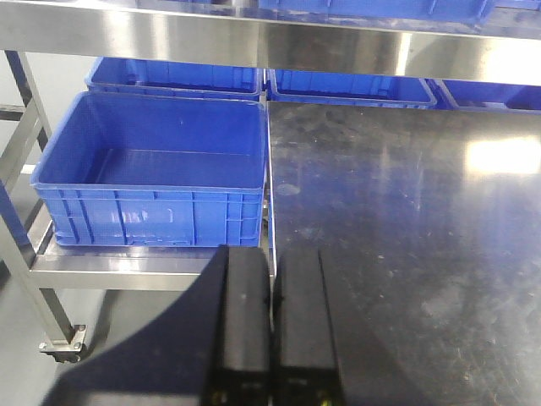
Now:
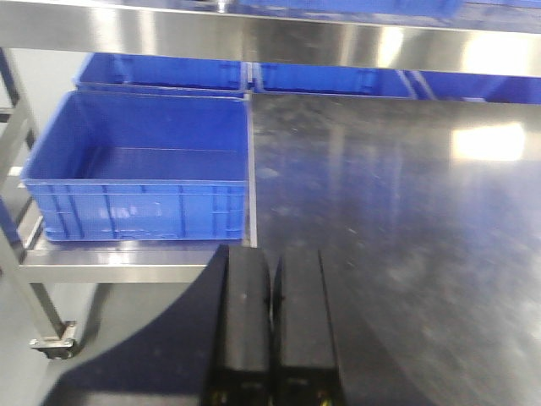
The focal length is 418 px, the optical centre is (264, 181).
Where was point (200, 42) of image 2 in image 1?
[218, 48]
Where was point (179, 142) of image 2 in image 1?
[192, 145]
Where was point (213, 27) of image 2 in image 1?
[228, 32]
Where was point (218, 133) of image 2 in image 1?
[231, 136]
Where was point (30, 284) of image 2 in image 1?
[40, 289]
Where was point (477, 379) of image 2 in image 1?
out of view
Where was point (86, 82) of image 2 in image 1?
[98, 82]
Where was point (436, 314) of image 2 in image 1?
[474, 353]
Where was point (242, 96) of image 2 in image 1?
[257, 98]
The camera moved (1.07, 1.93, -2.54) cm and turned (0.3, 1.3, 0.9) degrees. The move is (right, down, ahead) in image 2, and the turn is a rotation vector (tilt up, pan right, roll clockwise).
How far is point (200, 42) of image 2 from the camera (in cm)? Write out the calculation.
Same point in image 1: (218, 48)
Lens distortion: small
With the camera's turn undone = (218, 48) rotated by (-0.3, -1.3, -0.9) degrees = (206, 51)
Parallax in y = 51 − 42 = 9 px, too small to triangulate
Depth by eye ≈ 52.8 cm
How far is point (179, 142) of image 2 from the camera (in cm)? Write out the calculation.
Same point in image 1: (192, 145)
Lens distortion: small
With the camera's turn undone = (192, 145) rotated by (-0.3, -1.3, -0.9) degrees = (182, 148)
Parallax in y = 148 − 142 = 6 px, too small to triangulate
Depth by eye ≈ 114.7 cm
